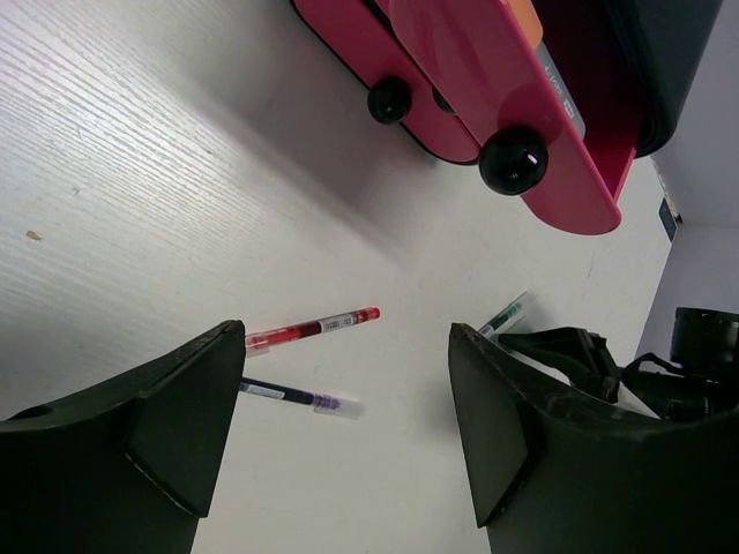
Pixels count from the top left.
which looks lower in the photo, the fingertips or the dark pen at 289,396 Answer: the dark pen at 289,396
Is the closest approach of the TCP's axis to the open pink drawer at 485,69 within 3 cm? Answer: no
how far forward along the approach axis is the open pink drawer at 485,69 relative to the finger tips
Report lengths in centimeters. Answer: 9.9 cm
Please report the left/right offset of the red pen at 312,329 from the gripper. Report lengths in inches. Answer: 1.2 in to the left
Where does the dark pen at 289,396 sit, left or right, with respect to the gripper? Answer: left
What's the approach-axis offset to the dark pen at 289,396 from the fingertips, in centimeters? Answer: 6.2 cm
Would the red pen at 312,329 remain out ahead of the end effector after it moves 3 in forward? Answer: yes
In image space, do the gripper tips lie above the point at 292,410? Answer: yes
